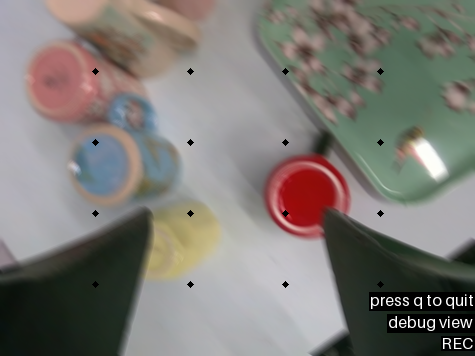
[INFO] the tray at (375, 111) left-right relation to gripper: Right
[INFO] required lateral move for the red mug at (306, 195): Right
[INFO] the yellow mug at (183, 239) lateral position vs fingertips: Left by 5 centimetres
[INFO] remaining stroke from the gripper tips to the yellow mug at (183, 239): 6 centimetres
